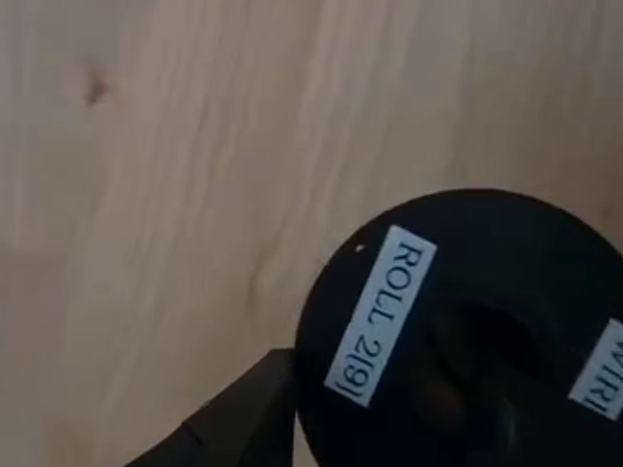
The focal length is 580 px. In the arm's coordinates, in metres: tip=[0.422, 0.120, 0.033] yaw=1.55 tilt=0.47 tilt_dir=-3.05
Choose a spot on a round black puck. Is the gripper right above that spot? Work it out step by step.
Round black puck: pixel (465, 273)
Where the gripper would land: (381, 377)
Gap right in the picture ~ 0.017 m
Gap up in the picture ~ 0.019 m
Picture right, in the arm's axes = (cos(yaw), sin(yaw)) = (cos(1.55), sin(1.55)) = (0.021, 1.000)
Picture up, in the arm's axes = (-sin(yaw), cos(yaw)) = (-1.000, 0.021)
Move = gap right * picture right + gap up * picture up = 0.017 * (0.021, 1.000) + 0.019 * (-1.000, 0.021) = (-0.019, 0.017) m
New position = tip + move = (0.422, 0.120) + (-0.019, 0.017) = (0.403, 0.137) m
Distance to move = sqrt((-0.019)**2 + 0.017**2) = 0.025 m
Lined up (within 0.02 m)? 0.025 >= 0.02, so no
